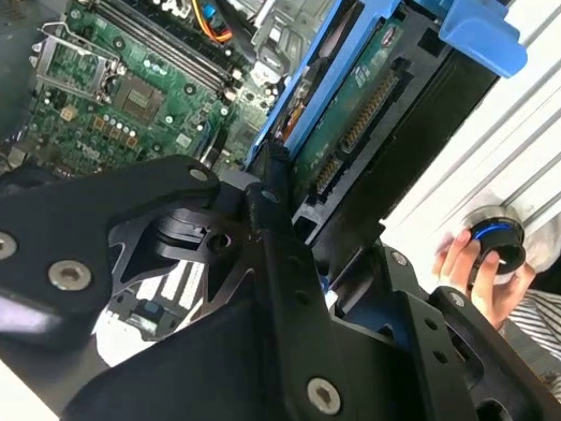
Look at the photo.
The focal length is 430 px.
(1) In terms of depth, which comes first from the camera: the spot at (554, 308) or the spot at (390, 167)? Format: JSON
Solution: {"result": "spot at (390, 167)"}
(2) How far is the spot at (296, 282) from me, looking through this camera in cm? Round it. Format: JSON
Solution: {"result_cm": 8}
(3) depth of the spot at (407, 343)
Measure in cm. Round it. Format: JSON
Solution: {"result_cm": 9}
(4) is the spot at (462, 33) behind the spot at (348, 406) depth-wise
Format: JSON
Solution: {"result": true}
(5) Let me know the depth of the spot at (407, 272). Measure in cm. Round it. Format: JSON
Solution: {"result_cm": 12}
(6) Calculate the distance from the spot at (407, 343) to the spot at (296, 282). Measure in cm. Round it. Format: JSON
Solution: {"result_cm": 3}
